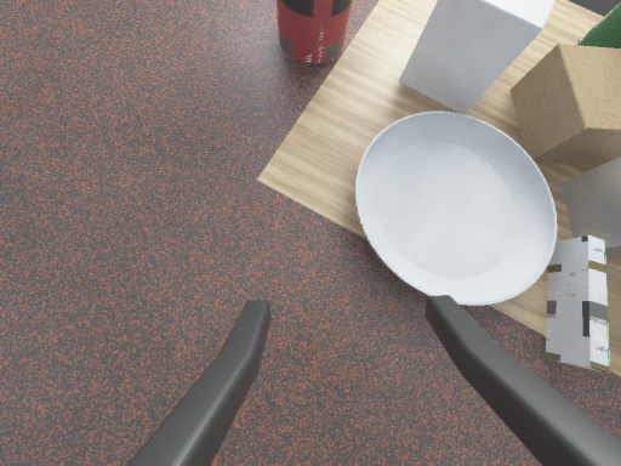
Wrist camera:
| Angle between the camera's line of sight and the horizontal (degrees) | 74 |
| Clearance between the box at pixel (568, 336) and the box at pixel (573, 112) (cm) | 7.8 |
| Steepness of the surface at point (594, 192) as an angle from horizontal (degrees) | 90 |
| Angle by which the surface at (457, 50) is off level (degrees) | 90 |
